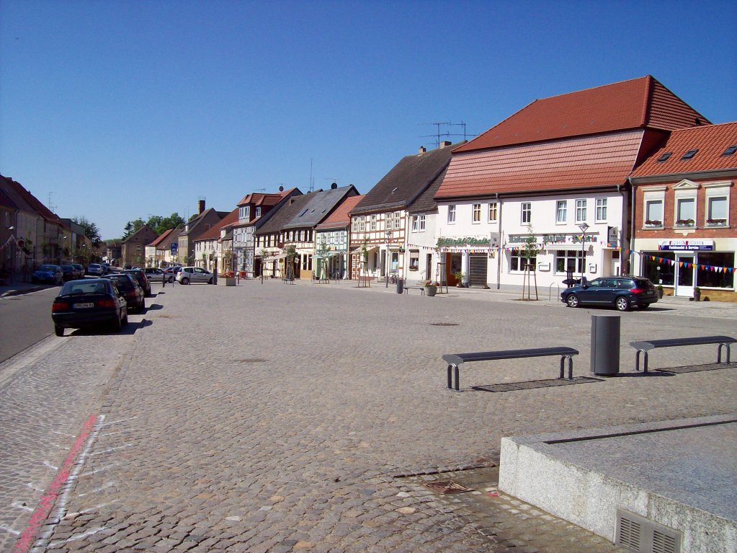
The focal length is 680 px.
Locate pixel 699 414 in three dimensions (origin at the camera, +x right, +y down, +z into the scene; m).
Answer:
(4.12, 1.71, 8.49)

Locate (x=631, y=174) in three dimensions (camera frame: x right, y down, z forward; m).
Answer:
(15.06, -5.82, 39.02)

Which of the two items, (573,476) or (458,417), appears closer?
(573,476)

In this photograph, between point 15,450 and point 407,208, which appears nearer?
point 15,450

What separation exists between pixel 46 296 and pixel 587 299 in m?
27.8

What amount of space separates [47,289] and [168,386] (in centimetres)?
3934

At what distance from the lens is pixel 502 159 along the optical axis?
48026mm

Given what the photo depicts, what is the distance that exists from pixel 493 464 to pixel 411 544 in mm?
2057

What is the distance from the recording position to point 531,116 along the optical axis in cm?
5002

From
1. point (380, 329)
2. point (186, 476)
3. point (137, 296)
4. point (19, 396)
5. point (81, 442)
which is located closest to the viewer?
point (186, 476)

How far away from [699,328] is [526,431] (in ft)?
50.8

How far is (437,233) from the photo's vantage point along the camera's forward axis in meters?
52.3

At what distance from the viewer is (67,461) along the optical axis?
6.29 meters

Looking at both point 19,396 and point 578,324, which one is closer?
point 19,396

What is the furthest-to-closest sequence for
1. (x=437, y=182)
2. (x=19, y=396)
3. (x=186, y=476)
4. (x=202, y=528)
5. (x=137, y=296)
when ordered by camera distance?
1. (x=437, y=182)
2. (x=137, y=296)
3. (x=19, y=396)
4. (x=186, y=476)
5. (x=202, y=528)

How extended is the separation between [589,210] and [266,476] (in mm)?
38424

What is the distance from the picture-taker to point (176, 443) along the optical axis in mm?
6903

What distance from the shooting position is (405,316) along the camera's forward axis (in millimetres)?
23890

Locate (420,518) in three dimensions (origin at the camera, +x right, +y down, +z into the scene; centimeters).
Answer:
(38, 175, 495)

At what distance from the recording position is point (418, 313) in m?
25.0

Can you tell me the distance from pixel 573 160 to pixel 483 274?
10070mm

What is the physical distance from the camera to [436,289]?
39.7 meters

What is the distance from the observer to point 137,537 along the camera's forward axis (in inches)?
180
